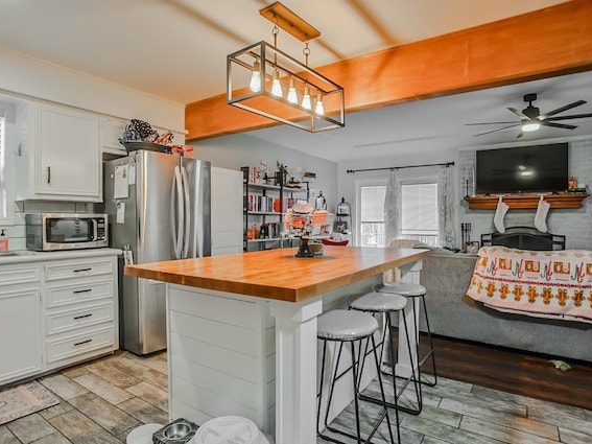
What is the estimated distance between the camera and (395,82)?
2803 millimetres

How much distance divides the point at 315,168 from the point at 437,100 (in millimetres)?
3629

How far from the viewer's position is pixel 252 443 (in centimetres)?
138

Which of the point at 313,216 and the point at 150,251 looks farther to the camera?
the point at 150,251

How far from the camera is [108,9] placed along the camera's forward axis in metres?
2.30

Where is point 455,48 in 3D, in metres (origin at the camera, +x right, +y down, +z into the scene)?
(1.12, -1.22, 2.56)

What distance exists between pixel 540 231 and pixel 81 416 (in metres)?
7.00

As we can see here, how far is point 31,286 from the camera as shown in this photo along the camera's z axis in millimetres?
2695

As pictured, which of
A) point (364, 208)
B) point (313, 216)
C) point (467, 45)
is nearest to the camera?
point (313, 216)

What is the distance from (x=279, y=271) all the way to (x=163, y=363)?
1.98 metres

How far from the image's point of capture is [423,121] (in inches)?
195

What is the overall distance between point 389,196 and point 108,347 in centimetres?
602

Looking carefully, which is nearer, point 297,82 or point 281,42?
point 281,42

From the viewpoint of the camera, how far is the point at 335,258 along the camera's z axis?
85.3 inches

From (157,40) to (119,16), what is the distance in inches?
13.3

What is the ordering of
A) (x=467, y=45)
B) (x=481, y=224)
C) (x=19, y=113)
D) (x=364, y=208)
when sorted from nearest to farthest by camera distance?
(x=467, y=45)
(x=19, y=113)
(x=481, y=224)
(x=364, y=208)

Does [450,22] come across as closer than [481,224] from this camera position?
Yes

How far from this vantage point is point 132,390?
253cm

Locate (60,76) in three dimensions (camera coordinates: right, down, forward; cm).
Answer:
(-206, -126, 316)

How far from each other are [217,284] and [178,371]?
0.83 metres

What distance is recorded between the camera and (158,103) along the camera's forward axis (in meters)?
3.94

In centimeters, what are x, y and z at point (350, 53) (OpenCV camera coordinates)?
(43, -134, 291)

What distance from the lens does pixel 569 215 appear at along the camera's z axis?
20.5 feet
